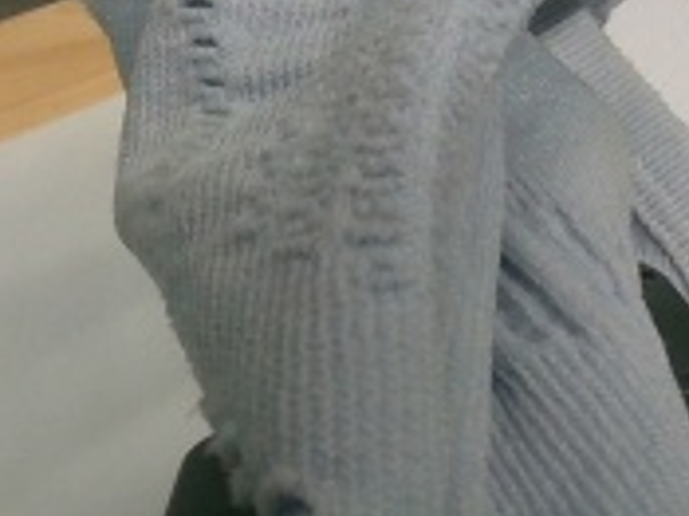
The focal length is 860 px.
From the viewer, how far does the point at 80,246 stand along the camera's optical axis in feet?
1.04

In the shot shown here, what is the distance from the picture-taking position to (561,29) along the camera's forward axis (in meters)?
0.11

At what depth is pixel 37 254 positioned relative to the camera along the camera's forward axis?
31.4cm

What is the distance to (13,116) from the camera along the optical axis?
388 millimetres

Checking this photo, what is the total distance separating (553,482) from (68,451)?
0.22m

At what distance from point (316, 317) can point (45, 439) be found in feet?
0.74

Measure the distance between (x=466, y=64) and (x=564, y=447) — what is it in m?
0.03

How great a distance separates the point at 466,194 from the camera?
74 mm

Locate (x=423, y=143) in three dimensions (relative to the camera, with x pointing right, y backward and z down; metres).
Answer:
(0.007, -0.070, -0.009)

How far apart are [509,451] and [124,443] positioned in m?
0.22

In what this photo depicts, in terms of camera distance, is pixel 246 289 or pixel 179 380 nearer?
pixel 246 289

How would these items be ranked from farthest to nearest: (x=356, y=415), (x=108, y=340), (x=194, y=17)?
(x=108, y=340) → (x=194, y=17) → (x=356, y=415)

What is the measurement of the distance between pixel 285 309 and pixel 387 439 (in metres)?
0.01

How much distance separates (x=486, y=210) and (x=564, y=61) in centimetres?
3.5

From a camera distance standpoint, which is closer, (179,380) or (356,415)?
(356,415)

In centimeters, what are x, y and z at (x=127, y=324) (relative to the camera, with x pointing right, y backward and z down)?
(-7.3, -29.7, 2.3)

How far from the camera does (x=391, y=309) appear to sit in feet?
0.21

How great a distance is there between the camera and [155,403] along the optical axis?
0.28 meters

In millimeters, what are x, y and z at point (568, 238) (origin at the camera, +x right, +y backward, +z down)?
(22, -82, -2)

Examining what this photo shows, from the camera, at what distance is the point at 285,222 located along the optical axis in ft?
0.23

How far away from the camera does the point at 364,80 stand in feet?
0.24

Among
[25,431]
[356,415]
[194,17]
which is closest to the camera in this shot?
[356,415]

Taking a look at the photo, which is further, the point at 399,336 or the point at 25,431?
the point at 25,431
